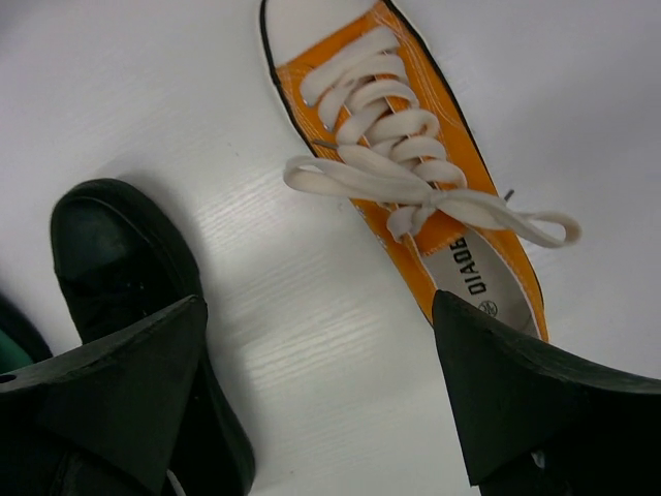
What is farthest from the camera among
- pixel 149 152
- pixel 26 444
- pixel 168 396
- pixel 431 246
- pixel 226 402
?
pixel 226 402

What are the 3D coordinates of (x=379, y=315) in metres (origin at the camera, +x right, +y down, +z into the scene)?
(0.031, 0.043, 0.271)

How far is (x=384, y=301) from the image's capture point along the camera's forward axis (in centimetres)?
26.9

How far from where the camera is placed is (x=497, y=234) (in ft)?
0.641

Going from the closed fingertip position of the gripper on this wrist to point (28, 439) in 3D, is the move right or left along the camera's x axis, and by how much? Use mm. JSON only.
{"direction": "left", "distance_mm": 43}

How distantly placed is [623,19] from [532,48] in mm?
48

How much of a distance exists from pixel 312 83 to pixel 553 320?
20.5 cm

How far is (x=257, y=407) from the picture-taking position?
11.62 inches

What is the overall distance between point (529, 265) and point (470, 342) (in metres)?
0.124

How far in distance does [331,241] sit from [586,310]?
0.547 feet

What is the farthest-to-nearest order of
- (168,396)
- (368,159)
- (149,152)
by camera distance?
(149,152) > (368,159) > (168,396)

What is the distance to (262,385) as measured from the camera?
29.1 centimetres

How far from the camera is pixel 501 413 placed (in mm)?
91

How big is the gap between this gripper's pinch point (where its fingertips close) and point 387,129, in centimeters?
8.9

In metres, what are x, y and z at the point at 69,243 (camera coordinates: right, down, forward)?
(-0.159, -0.005, 0.245)

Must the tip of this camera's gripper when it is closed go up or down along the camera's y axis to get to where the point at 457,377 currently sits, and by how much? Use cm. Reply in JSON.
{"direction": "down", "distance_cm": 1.9}

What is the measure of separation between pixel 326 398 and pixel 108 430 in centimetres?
21.6

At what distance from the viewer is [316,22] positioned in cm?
24.3

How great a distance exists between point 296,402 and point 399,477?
0.303 ft

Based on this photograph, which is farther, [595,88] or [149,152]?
[149,152]

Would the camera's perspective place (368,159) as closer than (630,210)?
Yes

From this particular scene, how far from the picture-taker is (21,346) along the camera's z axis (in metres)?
0.290

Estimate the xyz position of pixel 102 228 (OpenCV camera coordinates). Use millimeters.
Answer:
(-136, -13, 239)

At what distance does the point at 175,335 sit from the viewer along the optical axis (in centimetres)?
12.1

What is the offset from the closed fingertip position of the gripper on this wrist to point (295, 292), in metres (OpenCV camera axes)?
(-0.019, 0.009, 0.126)

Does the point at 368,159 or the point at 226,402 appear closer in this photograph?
the point at 368,159

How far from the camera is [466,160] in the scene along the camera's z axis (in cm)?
20.7
